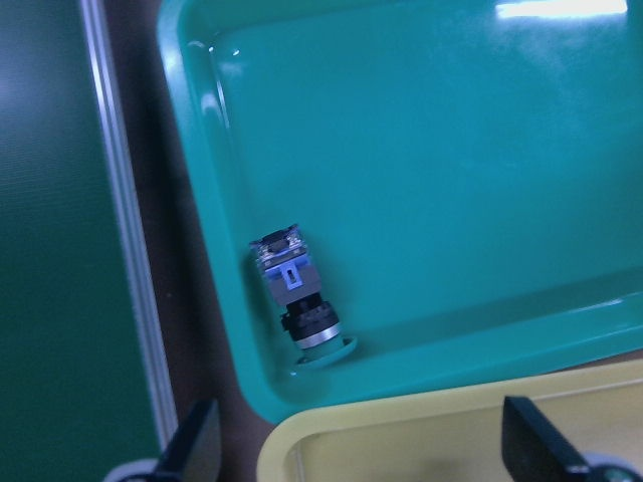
From where the camera stands, is the spot at 516,206 or the spot at 187,153 closer? Tell me briefly.

Closer: the spot at 187,153

From where the camera stands, is the spot at 59,58 or the spot at 448,56 closer? Tell me briefly.

Closer: the spot at 59,58

From where the camera stands, is the spot at 225,180 or the spot at 526,460 closer? Tell me briefly.

Closer: the spot at 526,460

How far is the spot at 59,58 to the spot at 215,304 in centimeters? No need to be exact. Tell me briefly.

Around 15 centimetres, point to point.

